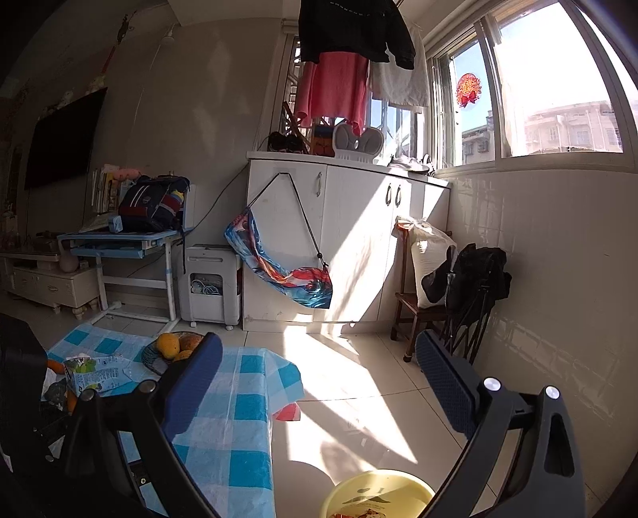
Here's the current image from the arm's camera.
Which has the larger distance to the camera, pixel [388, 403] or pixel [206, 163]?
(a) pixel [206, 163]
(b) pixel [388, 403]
(a)
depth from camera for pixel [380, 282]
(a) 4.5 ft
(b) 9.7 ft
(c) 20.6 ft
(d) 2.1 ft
(a)
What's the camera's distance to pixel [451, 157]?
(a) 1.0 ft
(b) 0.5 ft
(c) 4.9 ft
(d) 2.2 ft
(c)
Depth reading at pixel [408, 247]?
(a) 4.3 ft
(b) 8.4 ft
(a)
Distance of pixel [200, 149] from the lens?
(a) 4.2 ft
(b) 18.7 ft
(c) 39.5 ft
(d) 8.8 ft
(a)
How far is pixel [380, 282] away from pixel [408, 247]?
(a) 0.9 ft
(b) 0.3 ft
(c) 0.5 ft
(a)
